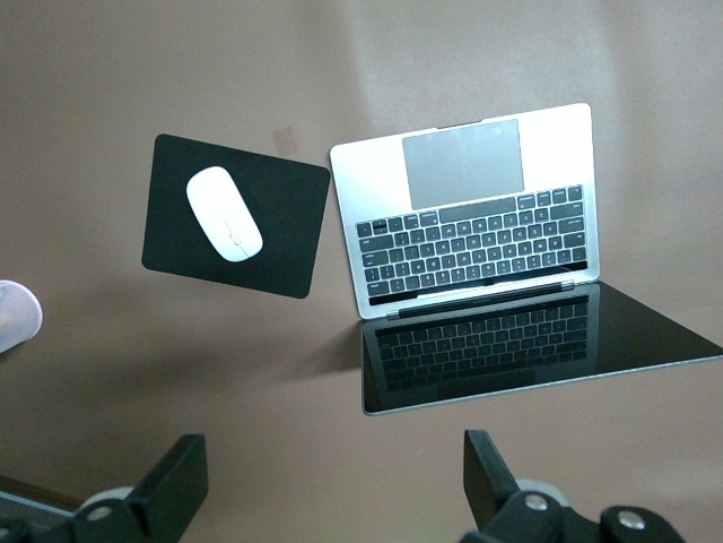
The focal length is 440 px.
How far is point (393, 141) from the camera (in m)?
0.500
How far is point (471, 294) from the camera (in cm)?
54.3
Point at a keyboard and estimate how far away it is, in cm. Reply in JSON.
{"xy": [478, 242], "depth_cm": 52.7}
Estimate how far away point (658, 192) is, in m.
0.523
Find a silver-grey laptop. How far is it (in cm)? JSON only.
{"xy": [476, 212], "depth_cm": 51.9}
